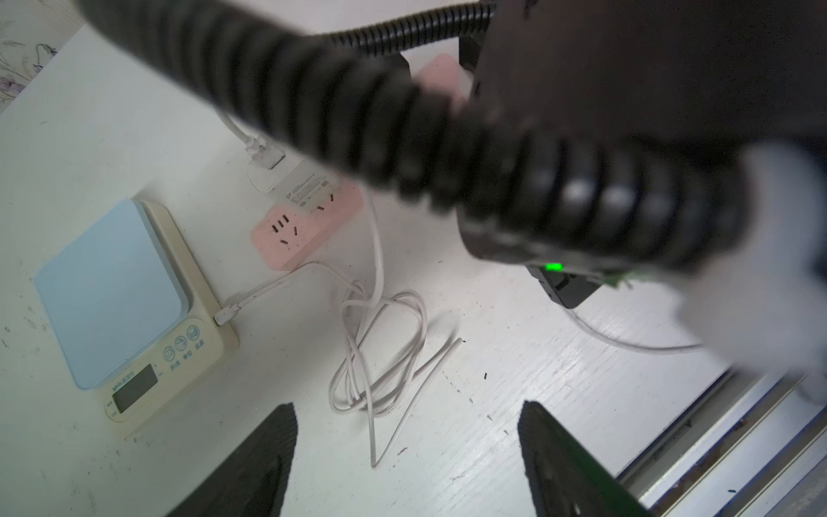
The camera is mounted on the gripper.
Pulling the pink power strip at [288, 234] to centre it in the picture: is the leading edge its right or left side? right
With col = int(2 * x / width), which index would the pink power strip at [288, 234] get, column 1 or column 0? column 0
